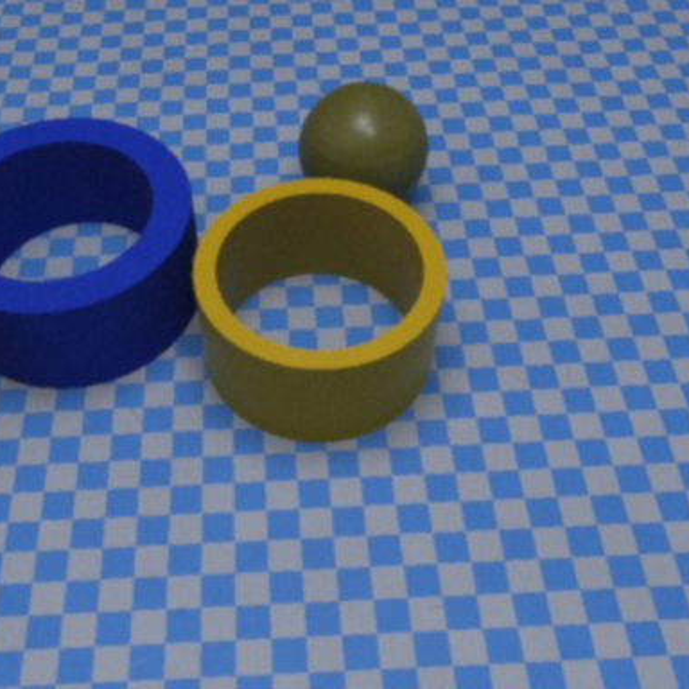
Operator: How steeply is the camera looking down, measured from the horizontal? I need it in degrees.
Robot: 53
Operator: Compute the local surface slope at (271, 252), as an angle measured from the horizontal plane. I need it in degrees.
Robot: 90
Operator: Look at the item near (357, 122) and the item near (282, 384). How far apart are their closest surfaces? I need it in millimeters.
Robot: 13
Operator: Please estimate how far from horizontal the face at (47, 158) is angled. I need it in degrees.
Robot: 90
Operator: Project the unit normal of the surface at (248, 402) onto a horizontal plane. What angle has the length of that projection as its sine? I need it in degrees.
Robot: 90
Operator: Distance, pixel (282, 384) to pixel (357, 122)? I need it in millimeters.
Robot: 121
